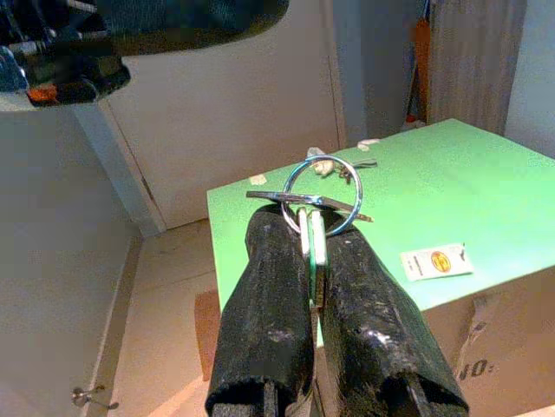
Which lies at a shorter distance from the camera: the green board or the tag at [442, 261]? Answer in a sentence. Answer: The closer one is the tag.
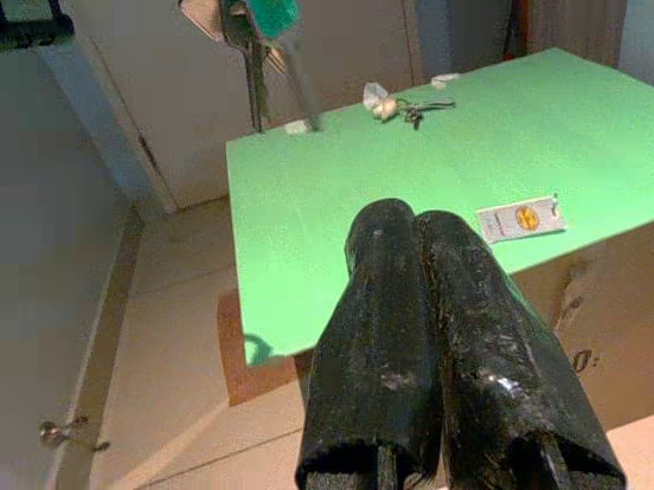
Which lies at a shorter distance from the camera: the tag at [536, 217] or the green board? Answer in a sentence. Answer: The closer one is the tag.
